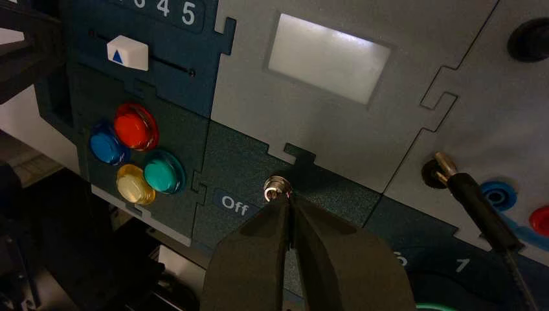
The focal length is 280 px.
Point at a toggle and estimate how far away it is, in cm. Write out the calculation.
Position in the image: (277, 188)
Opposite edges: (263, 190), (290, 184)
Apparent span = sqrt((290 - 263)^2 + (190 - 184)^2) = 28 px
True span ≈ 1.5 cm
Distance = focal length * true span / apparent span = 280 * 1.5 / 28 = 15.0 cm
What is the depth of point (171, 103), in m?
0.159
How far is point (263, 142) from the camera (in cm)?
14.7
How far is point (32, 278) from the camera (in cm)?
27.7
